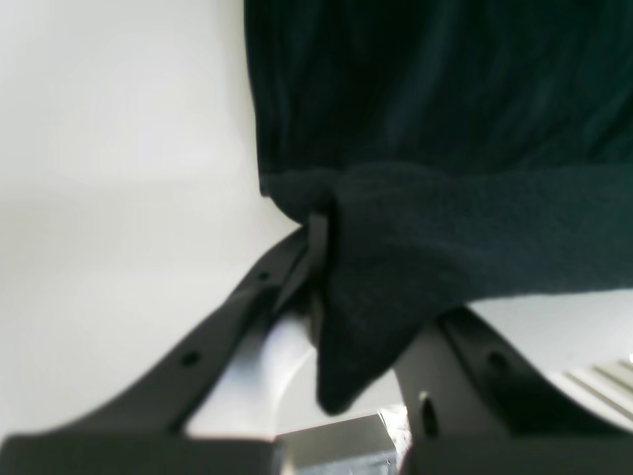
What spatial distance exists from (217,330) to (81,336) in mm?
160

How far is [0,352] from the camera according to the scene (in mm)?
188

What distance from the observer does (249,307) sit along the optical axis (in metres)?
0.08

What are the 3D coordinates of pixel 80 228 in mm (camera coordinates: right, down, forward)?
(-113, -4, 183)

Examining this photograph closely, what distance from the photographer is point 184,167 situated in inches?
7.22

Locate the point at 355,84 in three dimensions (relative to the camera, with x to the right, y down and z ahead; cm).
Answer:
(1.8, -6.8, 15.9)

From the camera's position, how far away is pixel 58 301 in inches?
7.38

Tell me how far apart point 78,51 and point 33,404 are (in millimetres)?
175

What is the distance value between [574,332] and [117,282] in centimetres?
29.5

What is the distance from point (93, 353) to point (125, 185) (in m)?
0.09

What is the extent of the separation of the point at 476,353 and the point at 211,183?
155mm

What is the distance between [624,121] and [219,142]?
0.21 m

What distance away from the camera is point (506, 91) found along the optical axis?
0.17 meters

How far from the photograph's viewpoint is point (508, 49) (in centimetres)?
16.6

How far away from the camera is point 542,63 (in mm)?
170

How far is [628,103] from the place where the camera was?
178 mm

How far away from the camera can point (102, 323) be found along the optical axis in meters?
0.19

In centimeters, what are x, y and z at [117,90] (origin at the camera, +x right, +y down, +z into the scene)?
(-9.1, -6.8, 17.4)
